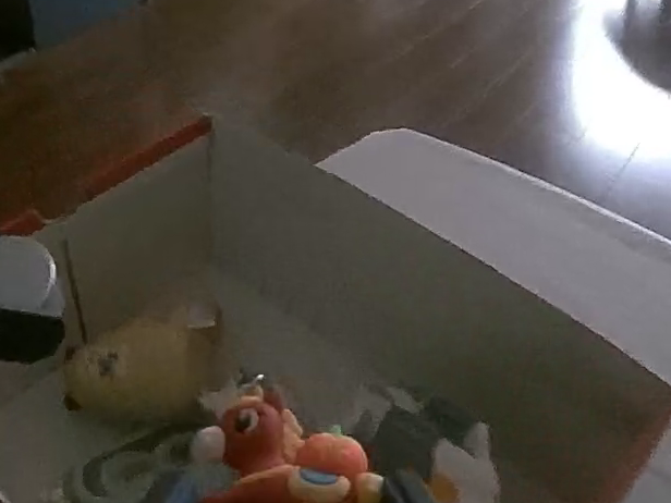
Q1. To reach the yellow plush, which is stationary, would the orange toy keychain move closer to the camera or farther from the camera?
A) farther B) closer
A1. A

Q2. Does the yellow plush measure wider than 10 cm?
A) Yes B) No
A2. B

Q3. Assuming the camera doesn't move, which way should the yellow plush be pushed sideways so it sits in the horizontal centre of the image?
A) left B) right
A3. B

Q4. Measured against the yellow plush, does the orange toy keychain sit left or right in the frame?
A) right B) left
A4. A

